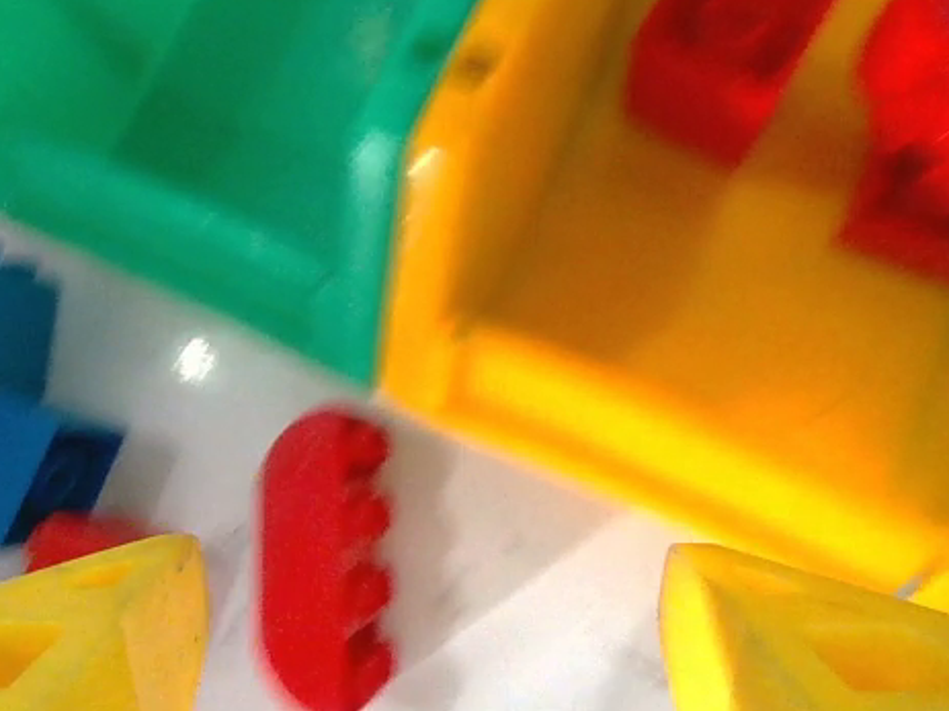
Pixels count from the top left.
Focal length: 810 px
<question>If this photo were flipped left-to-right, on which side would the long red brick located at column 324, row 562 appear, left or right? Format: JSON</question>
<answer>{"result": "right"}</answer>
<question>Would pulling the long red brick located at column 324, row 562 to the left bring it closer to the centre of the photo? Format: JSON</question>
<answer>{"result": "no"}</answer>
